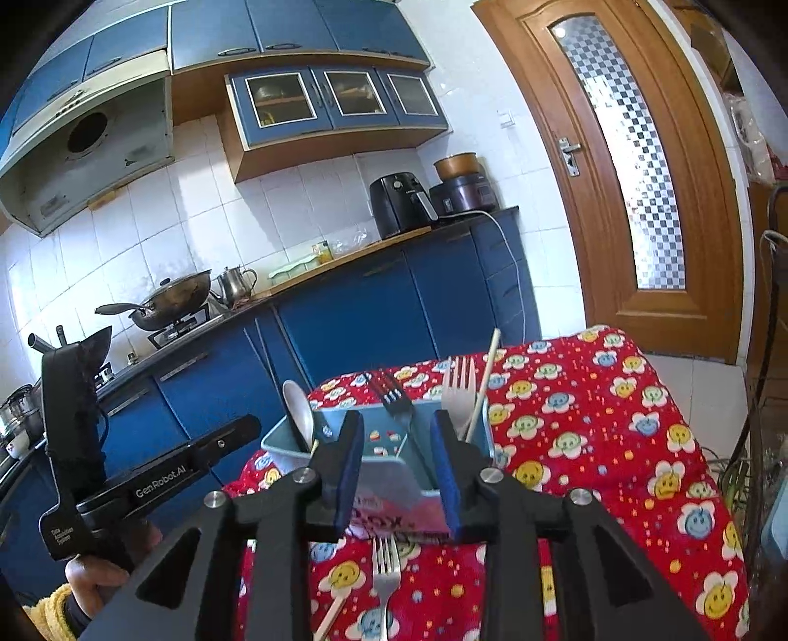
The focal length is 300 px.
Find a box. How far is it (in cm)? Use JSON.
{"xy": [398, 499], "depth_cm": 19.6}
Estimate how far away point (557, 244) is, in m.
1.28
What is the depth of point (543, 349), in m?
0.43
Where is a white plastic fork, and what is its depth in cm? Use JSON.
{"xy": [458, 397], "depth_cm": 21.8}
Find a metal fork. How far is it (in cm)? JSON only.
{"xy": [387, 573], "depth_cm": 19.4}
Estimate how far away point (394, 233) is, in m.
1.24
